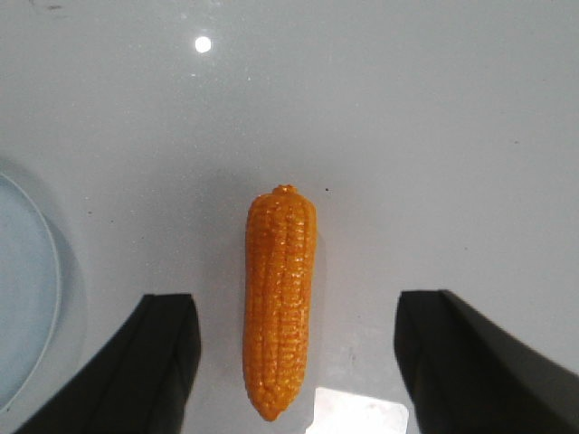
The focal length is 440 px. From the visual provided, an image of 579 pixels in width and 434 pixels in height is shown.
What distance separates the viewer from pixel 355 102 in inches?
12.49

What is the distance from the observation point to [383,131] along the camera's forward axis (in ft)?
1.03

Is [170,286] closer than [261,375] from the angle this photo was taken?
No

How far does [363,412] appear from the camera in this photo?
28.5cm

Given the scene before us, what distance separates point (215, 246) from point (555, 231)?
22.9cm

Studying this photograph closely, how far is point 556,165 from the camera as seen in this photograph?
309 mm

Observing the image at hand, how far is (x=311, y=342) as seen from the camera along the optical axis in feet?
0.96

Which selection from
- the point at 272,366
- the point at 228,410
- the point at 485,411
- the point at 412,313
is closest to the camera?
the point at 485,411

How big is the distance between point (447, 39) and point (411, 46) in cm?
2.7

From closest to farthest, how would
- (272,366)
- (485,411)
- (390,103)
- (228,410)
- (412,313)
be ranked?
(485,411)
(412,313)
(272,366)
(228,410)
(390,103)

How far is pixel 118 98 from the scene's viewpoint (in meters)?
0.32

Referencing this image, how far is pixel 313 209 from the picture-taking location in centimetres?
27.4

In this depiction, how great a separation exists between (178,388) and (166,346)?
0.01 m

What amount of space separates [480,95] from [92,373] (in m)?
0.31

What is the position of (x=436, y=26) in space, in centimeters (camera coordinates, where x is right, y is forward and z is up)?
(10.9, 32.7, 13.1)

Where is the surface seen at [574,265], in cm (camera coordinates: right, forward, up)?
(19.1, 29.9, -3.9)

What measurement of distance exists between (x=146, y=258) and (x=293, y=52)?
17.8cm

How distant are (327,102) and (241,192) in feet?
0.29

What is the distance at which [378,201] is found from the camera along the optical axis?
0.31 m

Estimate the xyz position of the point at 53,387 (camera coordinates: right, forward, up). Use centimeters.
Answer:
(-14.9, 28.8, -11.6)

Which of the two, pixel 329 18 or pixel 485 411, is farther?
pixel 329 18

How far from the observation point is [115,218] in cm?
30.5

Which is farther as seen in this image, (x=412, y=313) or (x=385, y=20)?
(x=385, y=20)
